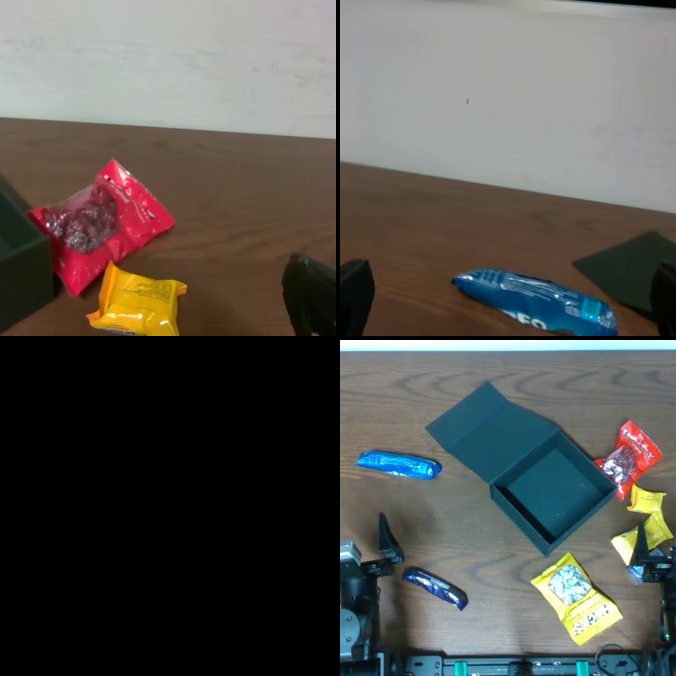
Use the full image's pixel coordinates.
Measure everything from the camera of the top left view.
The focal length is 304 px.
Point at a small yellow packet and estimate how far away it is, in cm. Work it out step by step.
Position in the image: (139, 299)
Endpoints: (99, 294), (177, 315)
Apparent span = sqrt((177 - 99)^2 + (315 - 294)^2) = 81 px
True span ≈ 6.7 cm
Depth = focal length * true span / apparent span = 304 * 6.7 / 81 = 25.1 cm
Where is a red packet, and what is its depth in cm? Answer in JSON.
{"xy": [101, 222], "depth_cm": 31.1}
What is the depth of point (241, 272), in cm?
31.7
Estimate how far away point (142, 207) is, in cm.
34.8
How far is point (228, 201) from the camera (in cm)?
42.4
